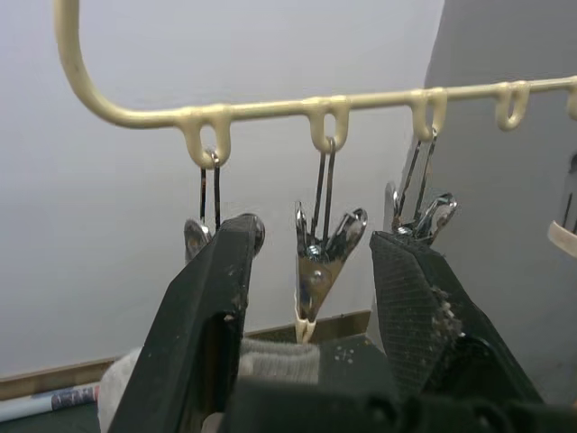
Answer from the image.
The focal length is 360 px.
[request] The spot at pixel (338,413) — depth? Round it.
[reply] About 4 cm.
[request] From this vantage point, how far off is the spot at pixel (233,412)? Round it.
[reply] About 4 cm.
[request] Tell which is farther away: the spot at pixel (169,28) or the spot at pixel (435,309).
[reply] The spot at pixel (169,28).
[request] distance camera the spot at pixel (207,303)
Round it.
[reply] About 6 cm.
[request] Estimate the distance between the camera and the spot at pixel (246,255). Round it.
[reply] About 8 cm.
